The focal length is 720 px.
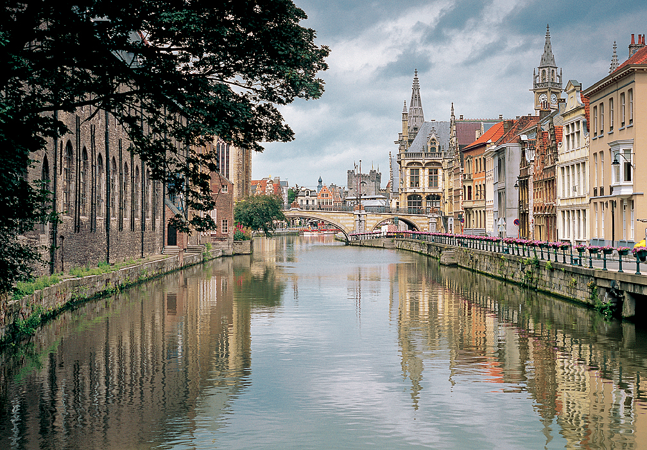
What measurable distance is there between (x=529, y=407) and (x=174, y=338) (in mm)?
13083

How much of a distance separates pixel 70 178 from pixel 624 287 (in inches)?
1117

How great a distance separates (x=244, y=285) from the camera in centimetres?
4662

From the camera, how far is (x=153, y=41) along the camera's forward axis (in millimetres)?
16062

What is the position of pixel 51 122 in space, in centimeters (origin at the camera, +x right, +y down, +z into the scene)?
(-587, -220, 1545)

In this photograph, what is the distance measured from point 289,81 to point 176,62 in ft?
8.70

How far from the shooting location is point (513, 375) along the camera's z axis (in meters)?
18.9

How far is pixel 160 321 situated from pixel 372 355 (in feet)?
34.9

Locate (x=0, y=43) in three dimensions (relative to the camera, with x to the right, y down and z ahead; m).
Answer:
(-5.96, -3.34, 13.24)

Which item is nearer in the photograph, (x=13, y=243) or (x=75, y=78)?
(x=75, y=78)

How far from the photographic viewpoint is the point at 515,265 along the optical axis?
141ft

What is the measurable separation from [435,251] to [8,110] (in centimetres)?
6688

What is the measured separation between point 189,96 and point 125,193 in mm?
41516

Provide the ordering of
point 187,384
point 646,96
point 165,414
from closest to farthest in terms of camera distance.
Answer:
1. point 165,414
2. point 187,384
3. point 646,96

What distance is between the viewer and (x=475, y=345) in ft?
77.8

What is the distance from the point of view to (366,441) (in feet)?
43.5

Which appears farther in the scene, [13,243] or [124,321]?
[124,321]

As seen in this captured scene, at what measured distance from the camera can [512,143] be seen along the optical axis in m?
70.4

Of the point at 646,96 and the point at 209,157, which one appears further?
the point at 646,96

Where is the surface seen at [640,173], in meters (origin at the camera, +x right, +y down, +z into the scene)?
(17.90, -2.88, 40.56)

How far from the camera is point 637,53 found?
139 ft

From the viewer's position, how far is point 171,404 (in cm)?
1553

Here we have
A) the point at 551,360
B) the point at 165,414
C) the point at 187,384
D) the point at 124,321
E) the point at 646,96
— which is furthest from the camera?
the point at 646,96
